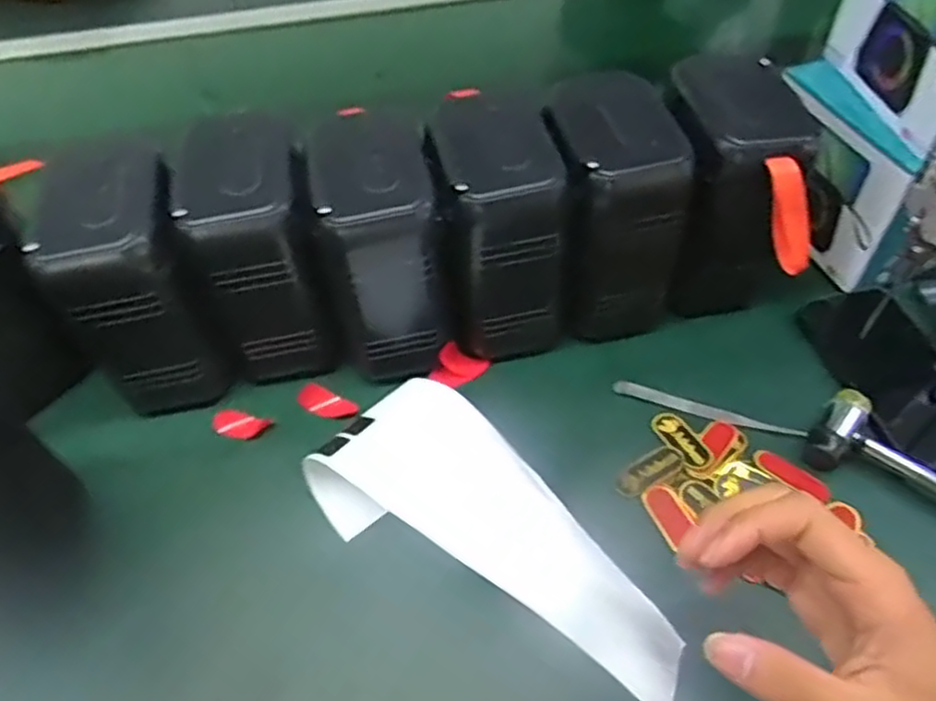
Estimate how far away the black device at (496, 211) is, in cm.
49.0
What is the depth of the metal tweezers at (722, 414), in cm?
48.8
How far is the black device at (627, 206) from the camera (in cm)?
49.9
